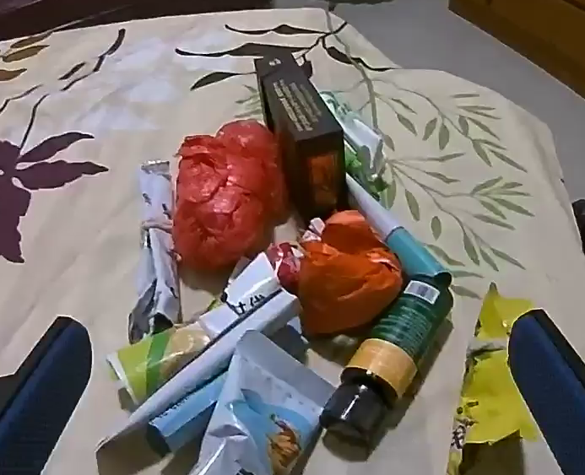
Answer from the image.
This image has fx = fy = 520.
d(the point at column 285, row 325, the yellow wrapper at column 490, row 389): 8 cm
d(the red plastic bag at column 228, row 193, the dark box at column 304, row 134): 4 cm
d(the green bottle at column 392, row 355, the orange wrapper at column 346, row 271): 3 cm
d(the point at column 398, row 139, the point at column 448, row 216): 7 cm
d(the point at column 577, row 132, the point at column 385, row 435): 144 cm
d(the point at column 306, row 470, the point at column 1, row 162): 27 cm
